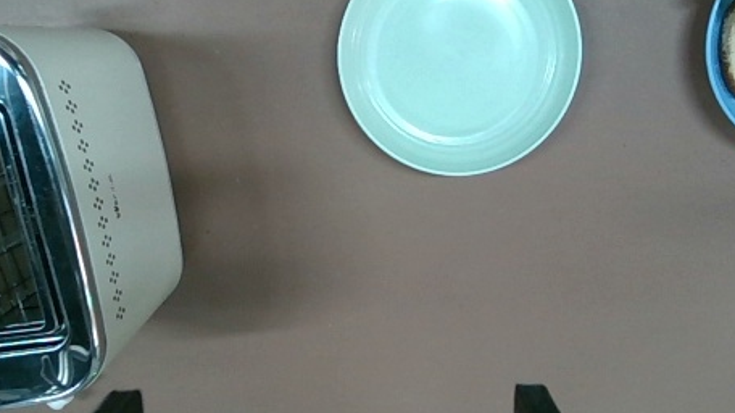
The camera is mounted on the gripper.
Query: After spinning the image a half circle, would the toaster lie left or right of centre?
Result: Right
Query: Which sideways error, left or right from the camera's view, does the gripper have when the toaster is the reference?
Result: Right
